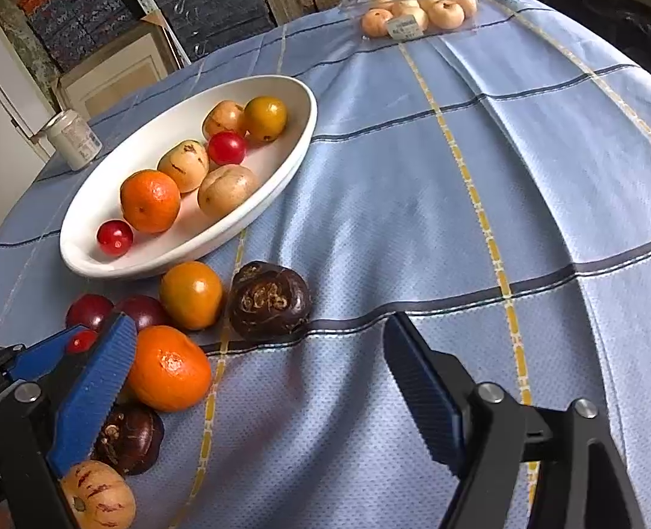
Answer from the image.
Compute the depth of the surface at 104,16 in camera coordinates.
Seen from the camera, the surface at 104,16 lies at a depth of 107.2cm.

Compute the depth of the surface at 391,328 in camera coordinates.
Seen from the camera, the surface at 391,328 lies at a depth of 11.5cm.

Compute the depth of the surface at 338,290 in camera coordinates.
Seen from the camera, the surface at 338,290 lies at a depth of 19.7cm.

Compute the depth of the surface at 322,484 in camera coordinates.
Seen from the camera, the surface at 322,484 lies at a depth of 13.6cm.

